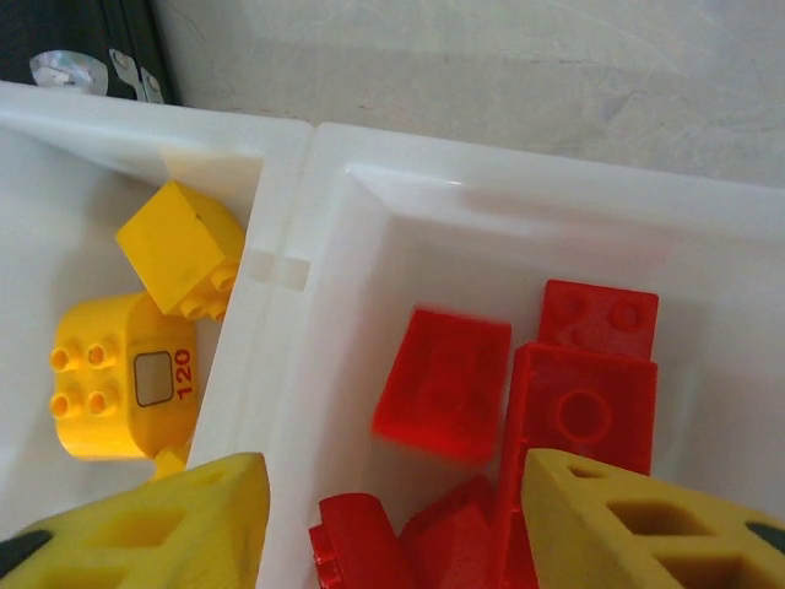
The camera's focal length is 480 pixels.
How broad is the red lego at column 439, row 404? No need to be exact.

Looks like 33 mm.

From where this photo was taken, how far away is the red lego at column 439, row 404? No need to be exact.

The depth is 139 mm.

